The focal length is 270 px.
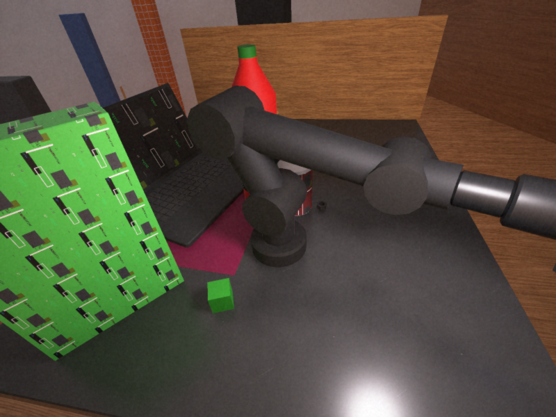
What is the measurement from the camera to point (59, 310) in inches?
13.75

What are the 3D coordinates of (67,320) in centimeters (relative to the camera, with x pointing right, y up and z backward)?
(-28.0, -14.9, -36.3)

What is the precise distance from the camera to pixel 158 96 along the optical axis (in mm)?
708

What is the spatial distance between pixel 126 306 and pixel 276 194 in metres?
0.284

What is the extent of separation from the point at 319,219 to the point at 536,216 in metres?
0.342

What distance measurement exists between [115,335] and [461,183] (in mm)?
512

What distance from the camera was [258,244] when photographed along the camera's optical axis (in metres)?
0.480

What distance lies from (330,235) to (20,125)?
0.465 m

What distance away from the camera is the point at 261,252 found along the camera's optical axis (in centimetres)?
46.9

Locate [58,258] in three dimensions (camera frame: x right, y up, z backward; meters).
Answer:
(-0.257, -0.058, -0.320)

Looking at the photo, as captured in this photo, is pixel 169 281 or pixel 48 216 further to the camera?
pixel 169 281

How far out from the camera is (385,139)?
0.841 meters

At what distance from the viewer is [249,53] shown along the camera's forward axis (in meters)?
0.444

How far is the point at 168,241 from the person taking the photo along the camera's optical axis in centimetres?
54.9

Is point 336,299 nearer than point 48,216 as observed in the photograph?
No

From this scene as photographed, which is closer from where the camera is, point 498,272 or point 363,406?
point 363,406

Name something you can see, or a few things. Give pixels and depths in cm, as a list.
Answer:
- box (74,231): 31.8 cm
- block (220,295): 40.3 cm

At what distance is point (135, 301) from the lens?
16.62 inches
